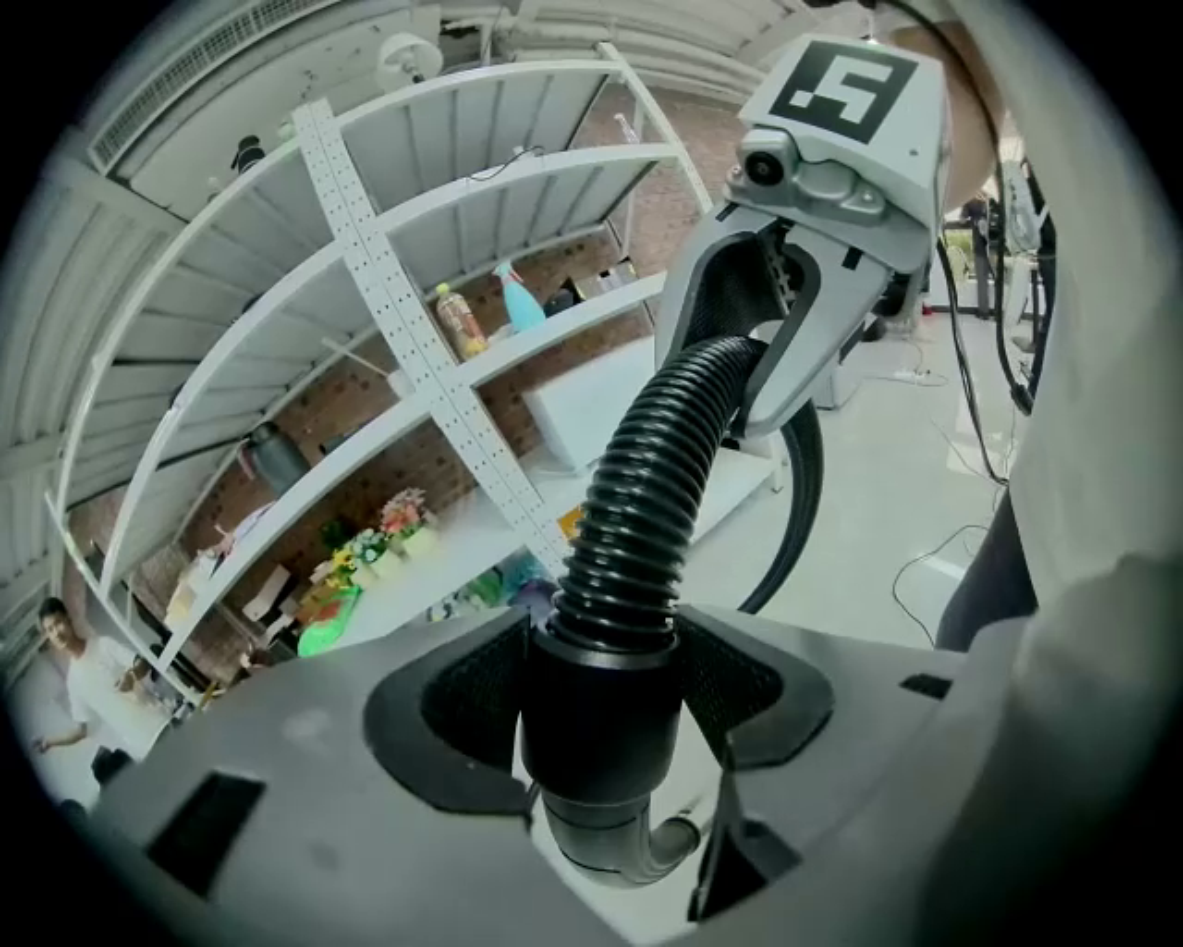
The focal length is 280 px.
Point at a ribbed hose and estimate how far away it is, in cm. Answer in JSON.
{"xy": [614, 603], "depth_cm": 8.5}
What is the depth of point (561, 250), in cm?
113.4
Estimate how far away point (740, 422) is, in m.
0.11
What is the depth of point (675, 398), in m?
0.11
